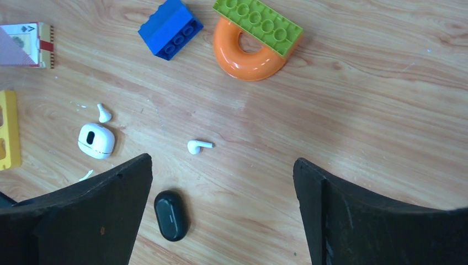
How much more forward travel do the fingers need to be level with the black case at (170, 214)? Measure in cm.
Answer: 2.8 centimetres
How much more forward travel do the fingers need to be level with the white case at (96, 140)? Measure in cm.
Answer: 11.5 centimetres
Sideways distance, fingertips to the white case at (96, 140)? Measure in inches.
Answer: left: 7.1 inches
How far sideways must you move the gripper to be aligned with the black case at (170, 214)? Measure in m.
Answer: left: 0.071 metres
